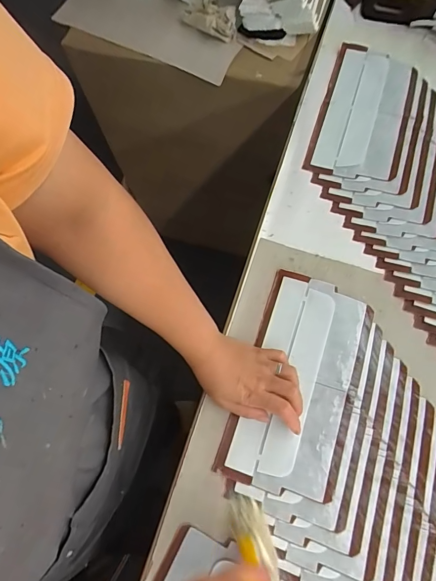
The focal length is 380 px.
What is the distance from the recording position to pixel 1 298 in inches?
6.09

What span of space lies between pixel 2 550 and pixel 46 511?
0.084 ft

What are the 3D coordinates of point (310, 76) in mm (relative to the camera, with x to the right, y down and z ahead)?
(139, -322, 567)

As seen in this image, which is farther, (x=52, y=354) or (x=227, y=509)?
(x=227, y=509)

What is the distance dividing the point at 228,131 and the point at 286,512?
650mm

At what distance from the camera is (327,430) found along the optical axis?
0.41m

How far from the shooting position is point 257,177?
32.49 inches

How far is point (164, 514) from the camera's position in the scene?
1.321ft

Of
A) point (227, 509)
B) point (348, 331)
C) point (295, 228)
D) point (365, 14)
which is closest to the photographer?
point (227, 509)

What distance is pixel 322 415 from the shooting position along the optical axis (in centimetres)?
41.9

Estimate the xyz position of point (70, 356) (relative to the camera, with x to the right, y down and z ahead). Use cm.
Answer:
(-7.3, 3.3, 18.6)

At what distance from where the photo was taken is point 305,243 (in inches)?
19.52

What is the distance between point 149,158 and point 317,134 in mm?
487

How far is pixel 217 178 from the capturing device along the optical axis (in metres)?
0.87

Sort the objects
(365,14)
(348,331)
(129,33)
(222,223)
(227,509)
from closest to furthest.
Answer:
(227,509), (348,331), (365,14), (129,33), (222,223)

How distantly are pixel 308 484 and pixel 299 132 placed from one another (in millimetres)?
448

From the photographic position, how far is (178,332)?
14.57 inches

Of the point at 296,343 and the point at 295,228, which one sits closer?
the point at 296,343

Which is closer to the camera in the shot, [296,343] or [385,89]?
[296,343]

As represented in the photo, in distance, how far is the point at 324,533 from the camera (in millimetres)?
381

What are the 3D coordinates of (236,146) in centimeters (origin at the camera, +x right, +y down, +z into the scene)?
(3.8, -29.5, 77.4)

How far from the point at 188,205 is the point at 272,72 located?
42.0 centimetres

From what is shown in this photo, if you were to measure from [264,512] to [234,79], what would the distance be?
621mm
